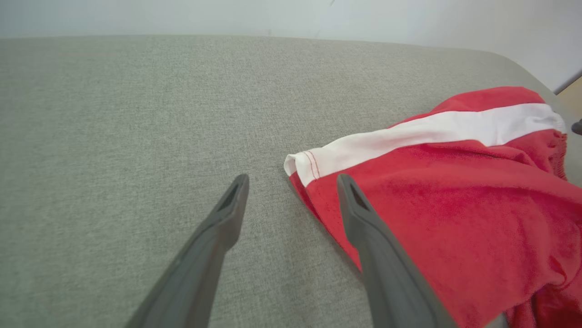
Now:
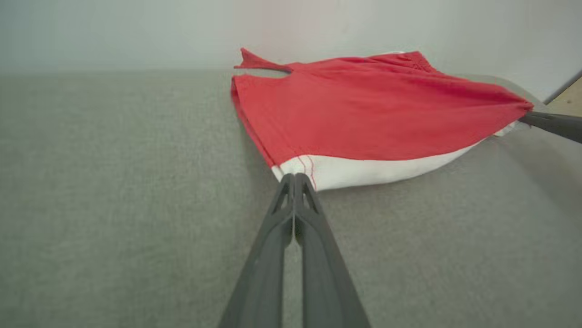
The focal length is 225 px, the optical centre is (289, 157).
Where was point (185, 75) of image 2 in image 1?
[161, 36]
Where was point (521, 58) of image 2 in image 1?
[529, 39]
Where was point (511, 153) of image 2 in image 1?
hidden
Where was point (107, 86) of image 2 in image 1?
[94, 43]
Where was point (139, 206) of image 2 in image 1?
[101, 124]
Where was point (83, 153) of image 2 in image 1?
[68, 88]
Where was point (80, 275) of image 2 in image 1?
[52, 163]
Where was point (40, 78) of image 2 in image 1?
[44, 37]
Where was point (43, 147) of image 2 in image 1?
[39, 83]
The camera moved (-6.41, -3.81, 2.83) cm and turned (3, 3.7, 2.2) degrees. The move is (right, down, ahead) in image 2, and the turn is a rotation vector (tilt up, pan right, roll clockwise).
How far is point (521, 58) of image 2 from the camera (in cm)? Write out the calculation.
In image 1: (529, 39)
Lens distortion: too large to triangulate
Depth ≈ 67.1 cm
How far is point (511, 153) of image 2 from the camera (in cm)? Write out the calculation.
In image 1: hidden, so can't triangulate
Depth ≈ 22.7 cm
